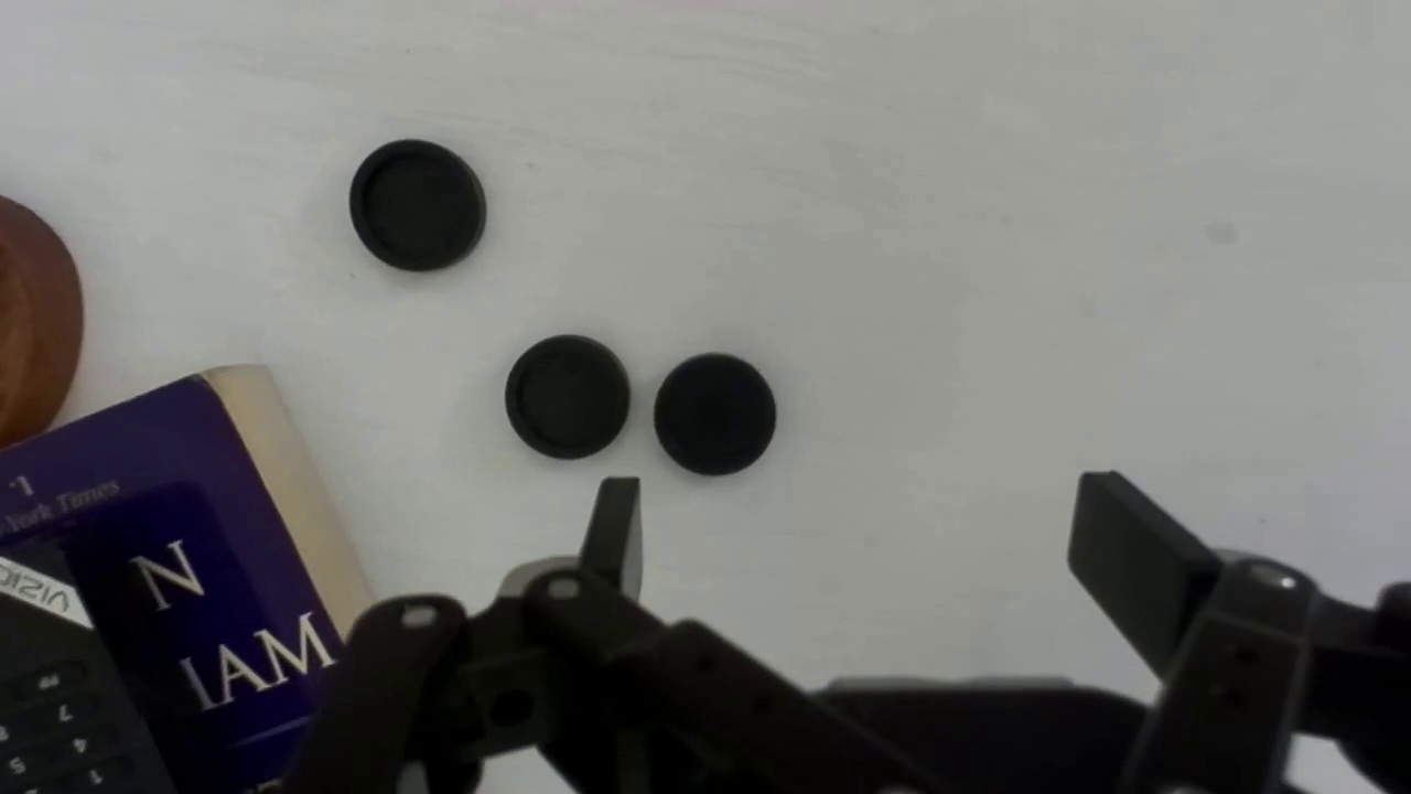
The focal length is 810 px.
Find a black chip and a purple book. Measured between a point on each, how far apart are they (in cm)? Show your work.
Black chip: pixel (413, 196), depth: about 19.9 cm
Purple book: pixel (169, 486), depth: about 18.4 cm
Gap across the image: about 8.6 cm
Depth gap = 19.9 - 18.4 = 1.5 cm
Distance = sqrt(gap across the image^2 + depth gap^2) = sqrt(8.6^2 + 1.5^2) = 8.7 cm
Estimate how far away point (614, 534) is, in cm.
13.2
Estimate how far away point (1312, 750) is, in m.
0.23
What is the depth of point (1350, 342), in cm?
21.2
